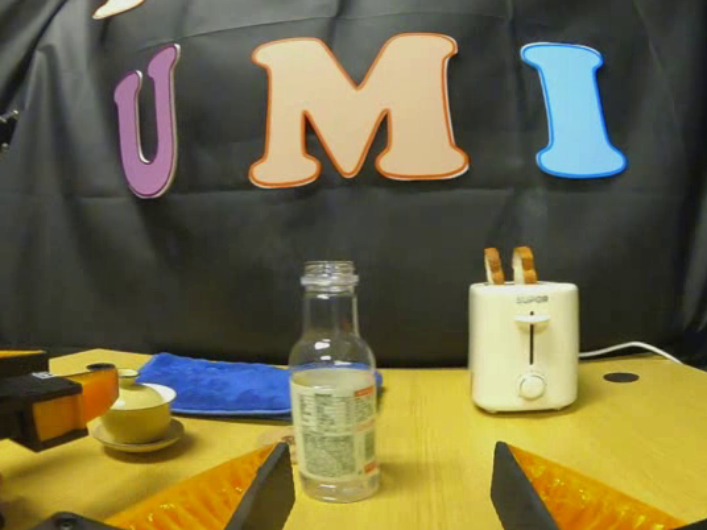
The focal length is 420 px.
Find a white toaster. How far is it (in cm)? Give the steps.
Location: (524, 344)
Edges: (468, 346), (577, 346)
Span in the image = 577 - 468 = 109 px
Real span ≈ 12.1 cm
Distance = focal length * real span / span in the image = 420 * 12.1 / 109 = 46.6 cm
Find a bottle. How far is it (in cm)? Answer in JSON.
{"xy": [334, 390], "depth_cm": 25.7}
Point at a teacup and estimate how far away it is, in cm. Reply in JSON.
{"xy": [136, 414], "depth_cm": 29.1}
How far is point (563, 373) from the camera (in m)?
0.422
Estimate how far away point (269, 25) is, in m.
0.674
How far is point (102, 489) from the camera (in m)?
0.221
